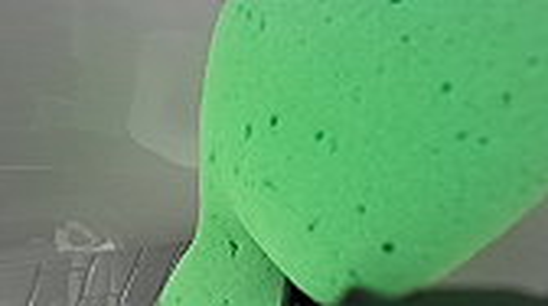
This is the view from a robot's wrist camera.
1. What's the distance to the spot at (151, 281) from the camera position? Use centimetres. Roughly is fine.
60 cm
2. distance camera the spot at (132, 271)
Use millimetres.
554 mm
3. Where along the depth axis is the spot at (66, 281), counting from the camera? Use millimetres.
491 mm
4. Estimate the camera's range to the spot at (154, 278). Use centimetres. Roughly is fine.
60 cm
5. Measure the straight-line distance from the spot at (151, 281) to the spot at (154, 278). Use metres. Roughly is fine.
0.01 m
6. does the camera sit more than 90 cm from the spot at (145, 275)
No
